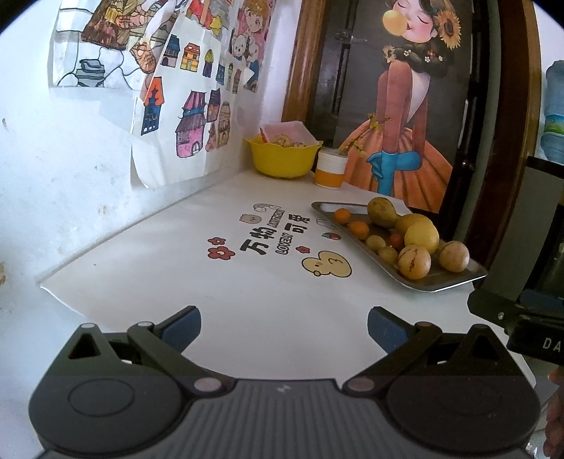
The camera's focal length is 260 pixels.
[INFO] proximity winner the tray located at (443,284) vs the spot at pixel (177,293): the spot at pixel (177,293)
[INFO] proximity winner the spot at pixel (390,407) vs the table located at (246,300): the spot at pixel (390,407)
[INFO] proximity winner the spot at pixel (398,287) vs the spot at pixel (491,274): the spot at pixel (398,287)
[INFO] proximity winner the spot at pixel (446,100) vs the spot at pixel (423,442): the spot at pixel (423,442)
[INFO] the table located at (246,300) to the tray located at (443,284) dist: 0.228 m
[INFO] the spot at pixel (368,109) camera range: 0.919 m
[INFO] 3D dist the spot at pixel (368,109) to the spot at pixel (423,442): 1.102 m
